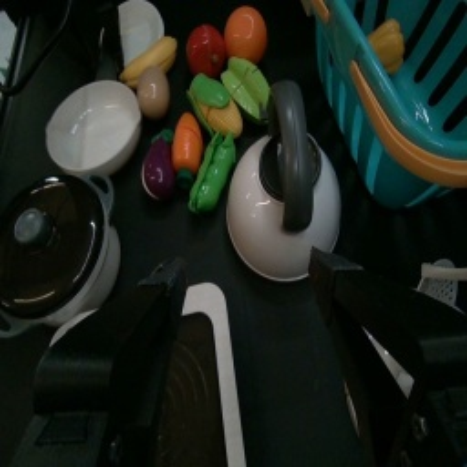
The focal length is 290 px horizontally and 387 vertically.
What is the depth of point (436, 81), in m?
0.339
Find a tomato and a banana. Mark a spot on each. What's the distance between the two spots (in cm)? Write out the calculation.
Tomato: pixel (205, 44), depth ≈ 35.6 cm
Banana: pixel (163, 53), depth ≈ 37.3 cm
Gap in the image plane ≈ 5.7 cm
Depth gap = 37.3 − 35.6 = 1.7 cm
Straight-line distance = √(gap in the image plane² + depth gap²) = √(5.7² + 1.7²) = 5.9 cm
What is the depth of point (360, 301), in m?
0.099
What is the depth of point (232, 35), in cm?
36.1
